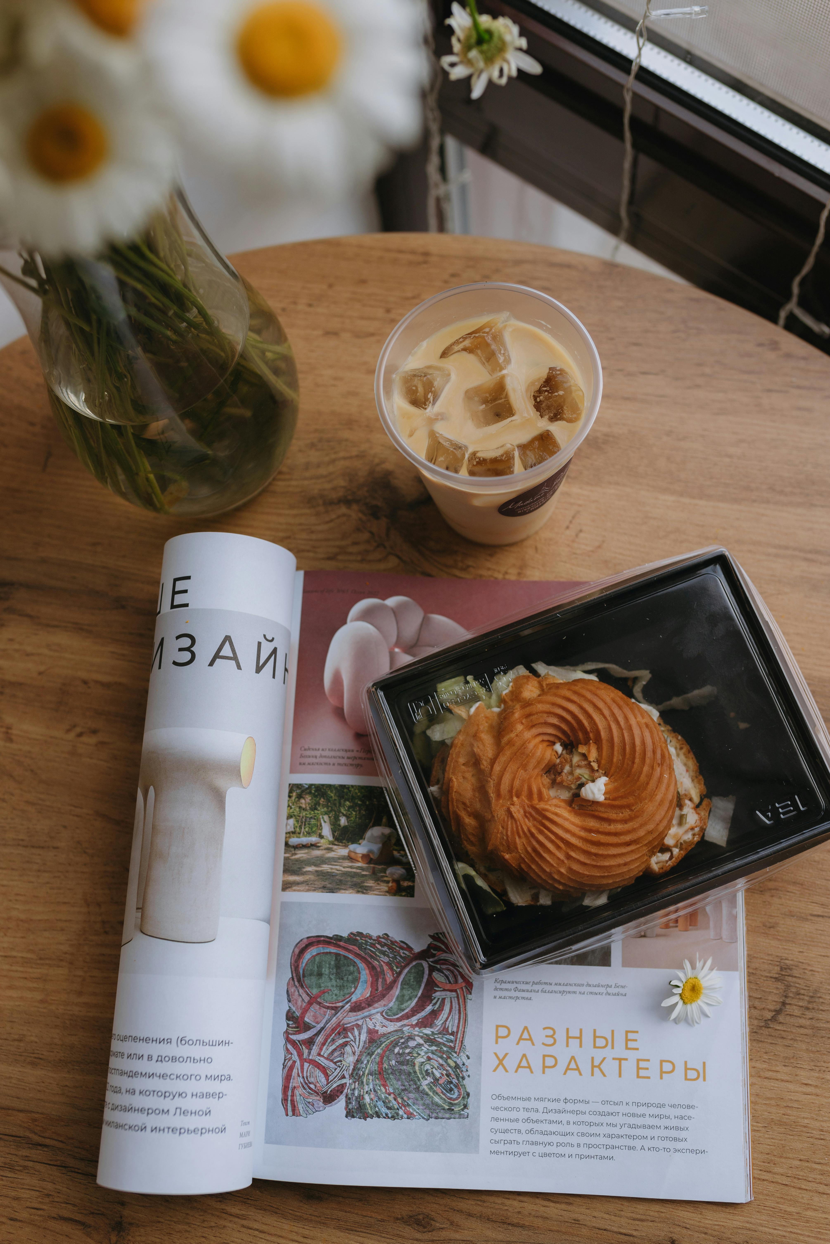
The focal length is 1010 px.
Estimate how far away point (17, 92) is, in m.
0.228
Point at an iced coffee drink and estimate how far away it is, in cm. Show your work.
Pixel: (489, 403)
Edges: (482, 281), (499, 543)
Apparent span = sqrt((499 - 482)^2 + (543 - 281)^2) = 263 px
Actual span ≈ 11.2 cm
Distance = focal length * actual span / apparent span = 1010 * 11.2 / 263 = 43.0 cm
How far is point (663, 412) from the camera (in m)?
0.499
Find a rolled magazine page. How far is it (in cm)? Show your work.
Pixel: (203, 871)
Edges: (173, 1189), (233, 537)
Apparent span = sqrt((233 - 173)^2 + (1189 - 537)^2) = 655 px
Actual span ≈ 27.3 cm
Distance = focal length * actual span / apparent span = 1010 * 27.3 / 655 = 42.1 cm
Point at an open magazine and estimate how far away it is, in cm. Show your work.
Pixel: (352, 936)
Edges: (153, 642), (616, 1194)
Apparent span = sqrt((616 - 153)^2 + (1194 - 642)^2) = 720 px
Actual span ≈ 30.9 cm
Distance = focal length * actual span / apparent span = 1010 * 30.9 / 720 = 43.3 cm
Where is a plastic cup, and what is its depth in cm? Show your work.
Pixel: (497, 493)
Edges: (484, 281), (499, 543)
Apparent span = sqrt((499 - 484)^2 + (543 - 281)^2) = 262 px
Actual span ≈ 11.4 cm
Distance = focal length * actual span / apparent span = 1010 * 11.4 / 262 = 43.9 cm
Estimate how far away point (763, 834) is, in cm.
41.5
